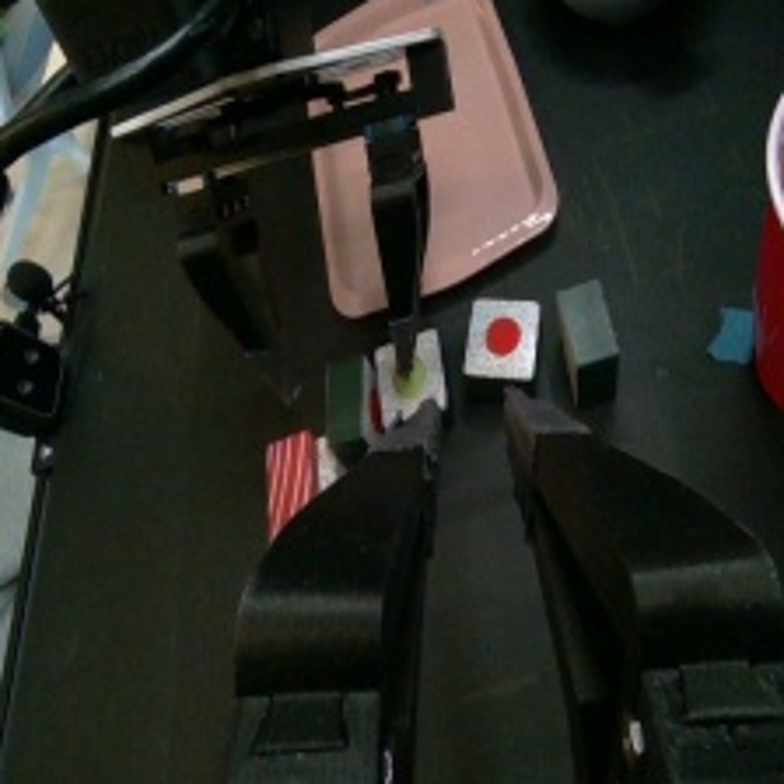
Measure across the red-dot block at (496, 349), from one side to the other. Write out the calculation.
True size ≈ 3.8 cm
Edge pixels: (468, 347), (538, 352)
Size in the image = sqrt((538 - 468)^2 + (352 - 347)^2) = 70 px
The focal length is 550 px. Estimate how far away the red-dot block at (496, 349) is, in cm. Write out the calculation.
Depth = focal length * true size / size in the image = 550 * 3.8 / 70 = 29.9 cm
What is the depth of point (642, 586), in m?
0.071
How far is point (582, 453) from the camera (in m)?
0.106
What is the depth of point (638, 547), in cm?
7.6
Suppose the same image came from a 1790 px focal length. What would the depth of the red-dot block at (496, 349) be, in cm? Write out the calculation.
Depth = focal length * true size / size in the image = 1790 * 3.8 / 70 = 97.2 cm
